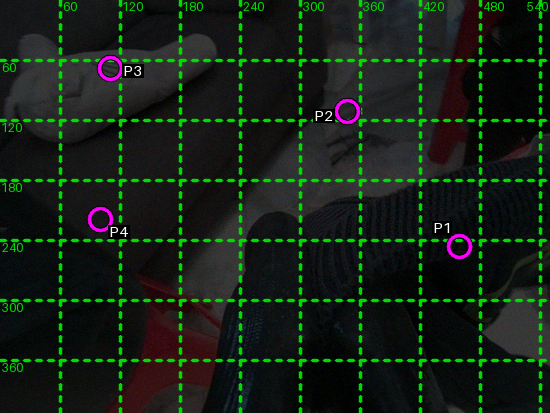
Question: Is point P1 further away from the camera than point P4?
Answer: no

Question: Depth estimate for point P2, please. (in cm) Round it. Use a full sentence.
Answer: From where the picture was taken, point P2 is about 111 centimeters away.

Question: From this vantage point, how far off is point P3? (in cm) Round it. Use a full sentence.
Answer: The photo places point P3 at a depth of 67 centimeters.

